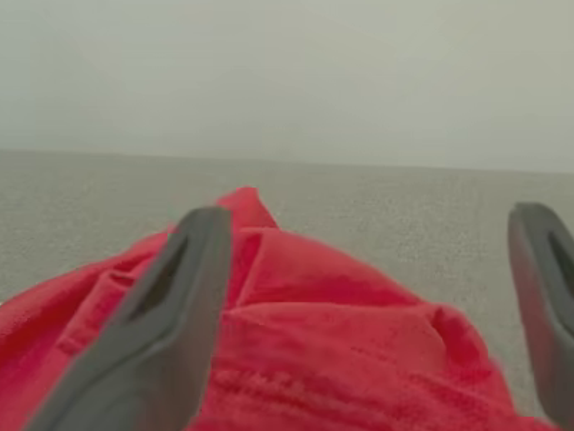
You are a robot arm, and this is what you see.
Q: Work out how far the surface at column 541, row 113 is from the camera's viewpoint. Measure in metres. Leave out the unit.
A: 0.580
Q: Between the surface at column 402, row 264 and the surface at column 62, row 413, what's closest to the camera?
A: surface at column 62, row 413
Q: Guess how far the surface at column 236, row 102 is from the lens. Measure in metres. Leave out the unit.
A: 0.660
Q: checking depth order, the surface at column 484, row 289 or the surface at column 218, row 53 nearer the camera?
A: surface at column 484, row 289
